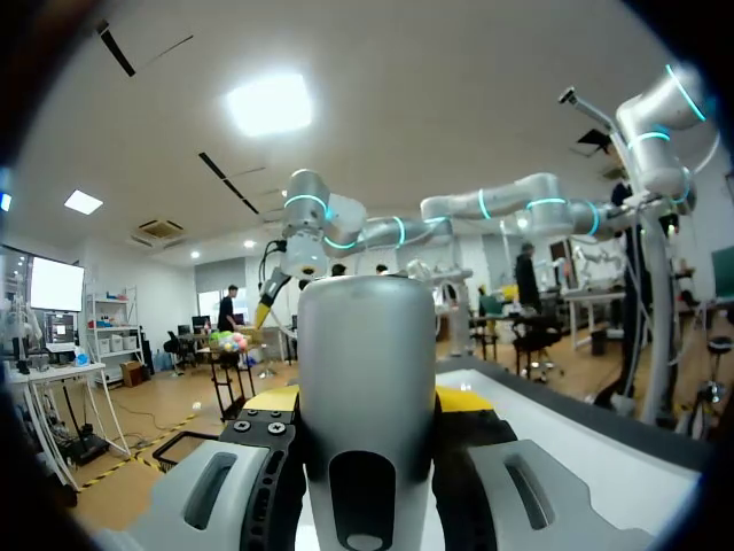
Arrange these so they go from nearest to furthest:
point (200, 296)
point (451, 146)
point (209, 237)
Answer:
point (451, 146), point (209, 237), point (200, 296)

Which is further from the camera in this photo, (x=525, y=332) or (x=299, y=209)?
(x=525, y=332)

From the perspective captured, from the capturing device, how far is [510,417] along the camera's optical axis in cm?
33.8

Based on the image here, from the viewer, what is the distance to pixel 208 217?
306.4cm

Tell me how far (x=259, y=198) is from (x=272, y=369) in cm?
302.4

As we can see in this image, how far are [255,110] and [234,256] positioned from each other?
4118mm

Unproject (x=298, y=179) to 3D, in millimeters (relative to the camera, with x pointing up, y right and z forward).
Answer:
(250, -177, 527)

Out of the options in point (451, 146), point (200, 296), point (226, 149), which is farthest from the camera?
point (200, 296)

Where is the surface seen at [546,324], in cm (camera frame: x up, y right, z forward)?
(-41.9, 180.1, 202.8)

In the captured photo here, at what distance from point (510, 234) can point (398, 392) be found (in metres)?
5.288

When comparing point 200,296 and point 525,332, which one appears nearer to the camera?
point 525,332

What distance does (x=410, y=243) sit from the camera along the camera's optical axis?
75.4cm

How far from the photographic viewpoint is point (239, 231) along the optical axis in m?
3.782

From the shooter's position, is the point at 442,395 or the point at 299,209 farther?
the point at 299,209

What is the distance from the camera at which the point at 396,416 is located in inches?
2.77

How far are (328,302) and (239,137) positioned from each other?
7.980 ft

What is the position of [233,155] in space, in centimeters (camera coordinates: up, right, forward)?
(130.1, -141.1, 192.1)

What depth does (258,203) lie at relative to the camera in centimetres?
313.1

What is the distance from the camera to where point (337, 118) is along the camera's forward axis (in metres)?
1.809

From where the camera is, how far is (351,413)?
0.229 feet

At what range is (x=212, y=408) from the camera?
81.11 inches

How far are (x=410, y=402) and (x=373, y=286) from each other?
0.133ft

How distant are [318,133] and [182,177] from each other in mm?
1625
